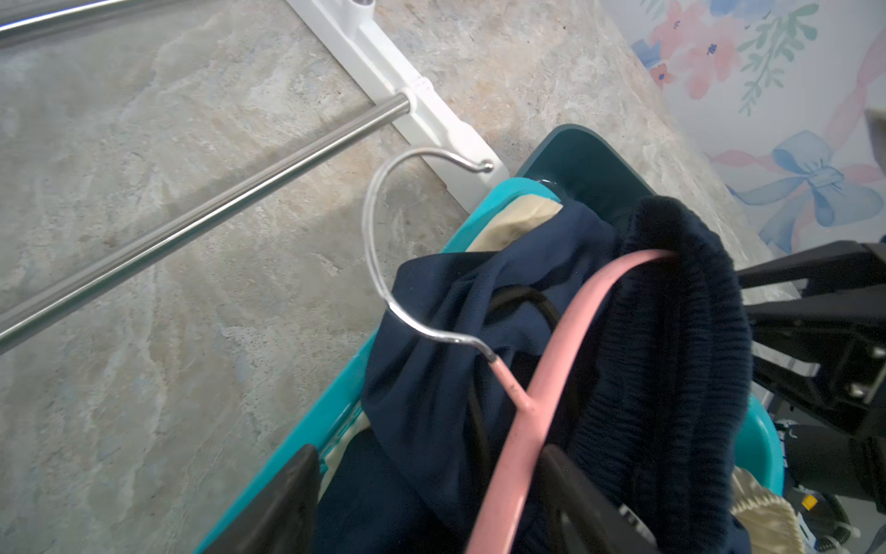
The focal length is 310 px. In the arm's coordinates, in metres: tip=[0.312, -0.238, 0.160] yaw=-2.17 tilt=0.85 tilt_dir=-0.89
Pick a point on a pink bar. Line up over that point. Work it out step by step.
Pink bar: at (551, 364)
Going straight down, the gripper lands at: (419, 447)
Error right in the image ~ 0.037 m
Error up in the image ~ 0.027 m
Image right, in the arm's axes = (cos(yaw), sin(yaw)) = (cos(-2.17), sin(-2.17)) = (-0.564, -0.826)
Image up, in the arm's axes = (-sin(yaw), cos(yaw)) = (0.826, -0.564)
Move = error right * image right + error up * image up = 0.037 * (-0.564, -0.826) + 0.027 * (0.826, -0.564) = (0.001, -0.046) m
Goal = tip + move = (0.312, -0.238) + (0.001, -0.046) = (0.313, -0.284) m
Length of the move = sqrt(0.001**2 + (-0.046)**2) = 0.046 m
Lined up to begin with (within 0.02 m)? 0.046 >= 0.02, so no
